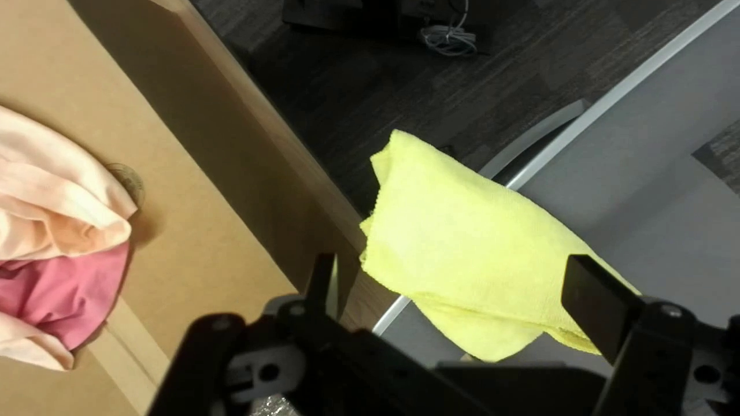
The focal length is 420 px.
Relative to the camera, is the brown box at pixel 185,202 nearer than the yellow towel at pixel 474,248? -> no
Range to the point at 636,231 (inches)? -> 24.8
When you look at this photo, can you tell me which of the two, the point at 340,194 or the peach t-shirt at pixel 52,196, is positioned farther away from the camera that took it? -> point at 340,194
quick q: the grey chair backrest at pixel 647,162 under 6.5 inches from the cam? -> no
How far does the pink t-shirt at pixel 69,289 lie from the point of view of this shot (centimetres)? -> 39.6
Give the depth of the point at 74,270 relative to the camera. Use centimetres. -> 39.7
